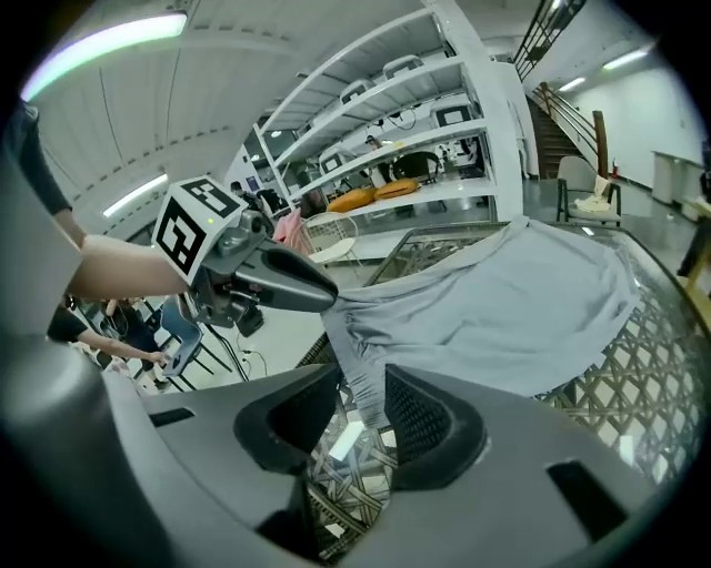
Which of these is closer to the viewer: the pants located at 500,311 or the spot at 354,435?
spot at 354,435
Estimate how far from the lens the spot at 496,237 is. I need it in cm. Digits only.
28.5
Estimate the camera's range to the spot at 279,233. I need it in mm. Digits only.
2010
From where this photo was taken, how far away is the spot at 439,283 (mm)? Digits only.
242
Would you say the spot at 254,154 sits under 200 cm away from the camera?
no
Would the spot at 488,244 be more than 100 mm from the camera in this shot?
yes
